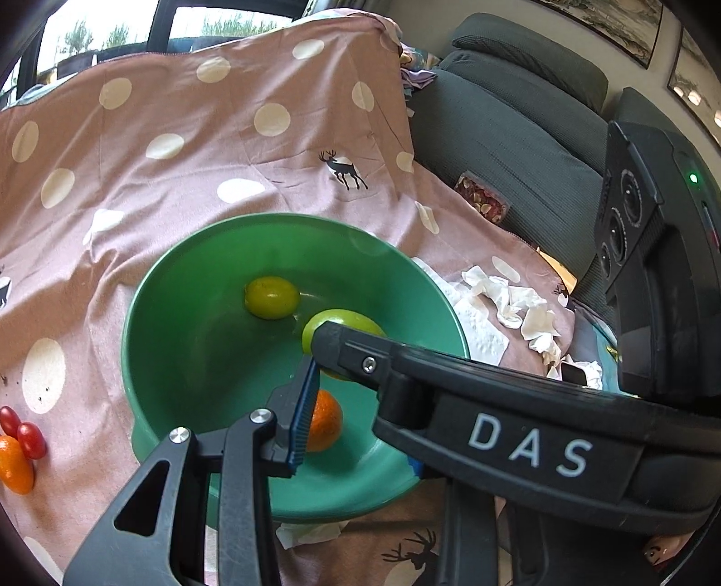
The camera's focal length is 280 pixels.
spatial distance the point at (411, 487) to the orange @ (325, 420) ... 6.5 centimeters
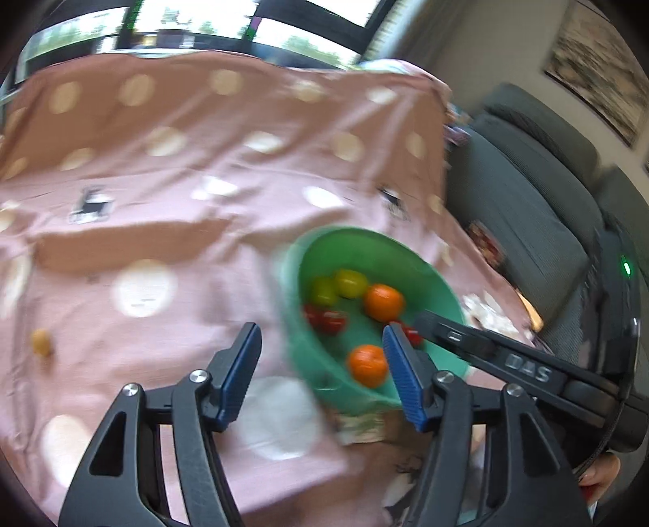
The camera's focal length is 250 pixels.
spatial distance the green bowl @ (345, 235) to the grey sofa @ (527, 211) ... 67.3 centimeters
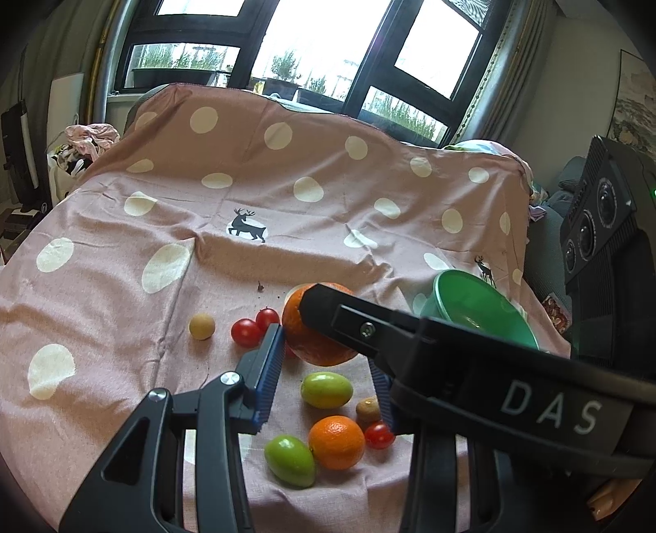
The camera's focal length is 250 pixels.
spatial distance the orange @ (315, 340) to the pale round fruit @ (201, 326) ... 15.7 centimeters
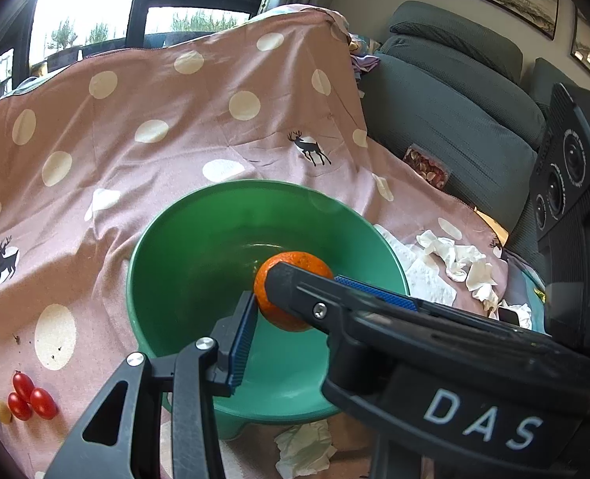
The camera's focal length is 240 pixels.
spatial distance the point at (346, 182) to the point at (412, 247) ... 17.7 centimeters
